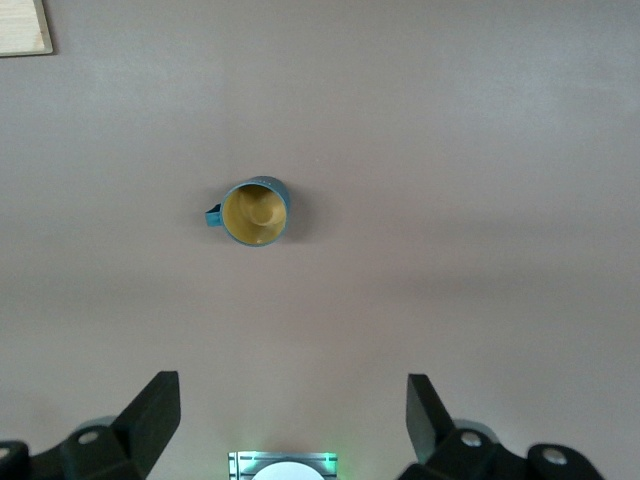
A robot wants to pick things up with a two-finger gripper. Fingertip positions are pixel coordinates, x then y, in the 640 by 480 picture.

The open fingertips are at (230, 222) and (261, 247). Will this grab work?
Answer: No

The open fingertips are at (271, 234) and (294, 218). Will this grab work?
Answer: No

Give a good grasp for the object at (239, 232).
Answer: [[217, 203], [270, 247]]

